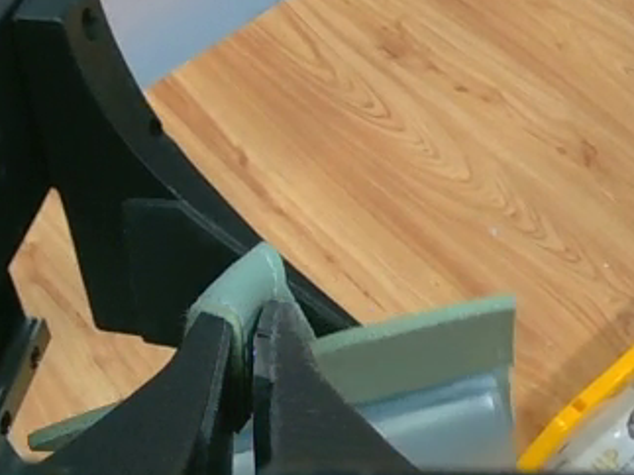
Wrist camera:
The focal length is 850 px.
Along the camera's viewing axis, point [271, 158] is 66.4 cm out.
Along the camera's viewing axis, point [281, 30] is 73.2 cm out.
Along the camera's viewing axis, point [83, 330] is 59.1 cm out.
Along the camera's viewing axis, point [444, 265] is 61.4 cm out.
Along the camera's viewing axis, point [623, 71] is 70.2 cm out.
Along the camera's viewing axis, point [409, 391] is 17.4 cm out.
